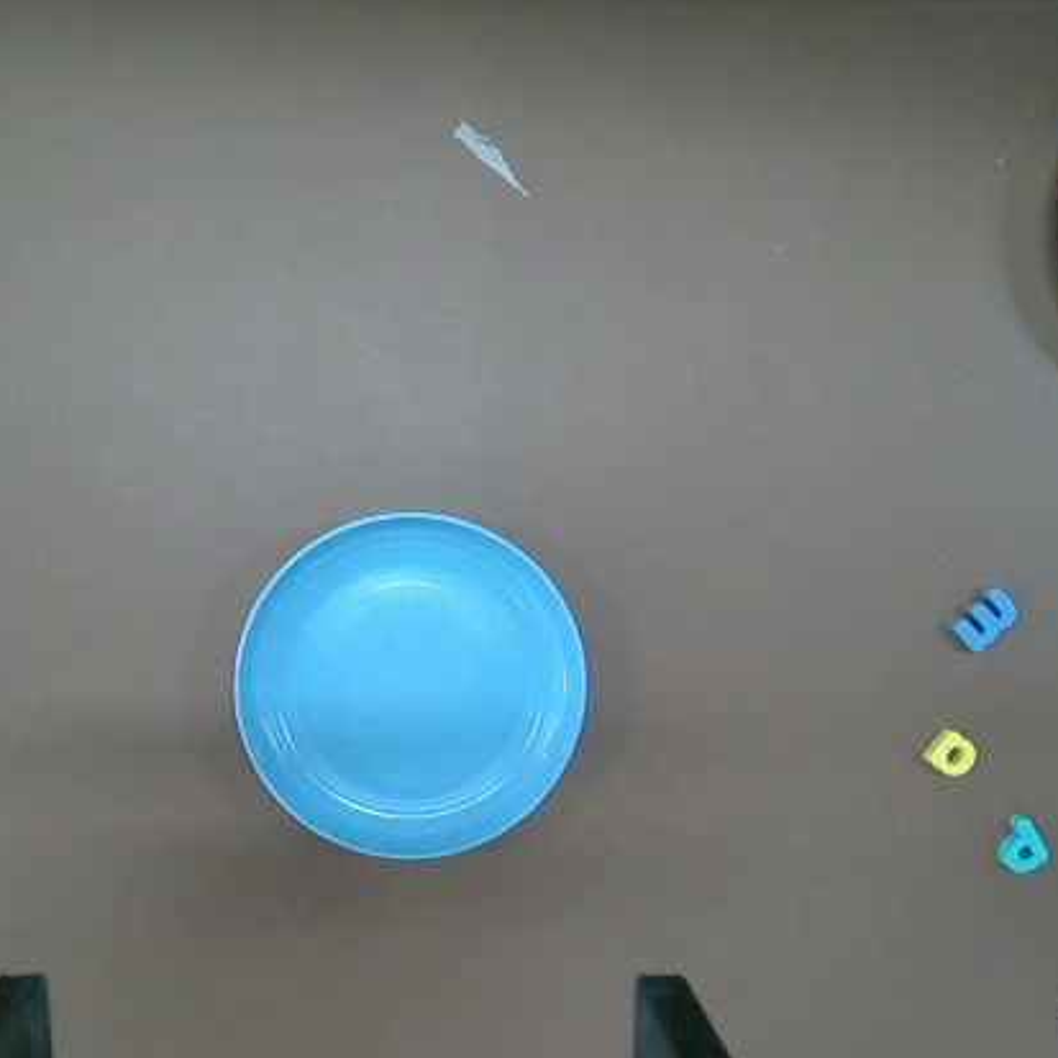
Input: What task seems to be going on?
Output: Possibly picking up or sorting tabletop items
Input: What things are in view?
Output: There is a blue plate, three small letter-shaped pieces in blue, yellow and teal, a pale torn scrap, a dark object at the right edge, and dark gripper fingers at the bottom.
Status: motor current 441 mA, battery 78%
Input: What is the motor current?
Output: The motor current is 441 mA.
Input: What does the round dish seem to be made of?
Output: It looks like glossy plastic or glazed ceramic.
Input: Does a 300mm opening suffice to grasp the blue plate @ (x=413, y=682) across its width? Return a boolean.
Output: true
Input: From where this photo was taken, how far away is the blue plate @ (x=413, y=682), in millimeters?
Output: 579mm
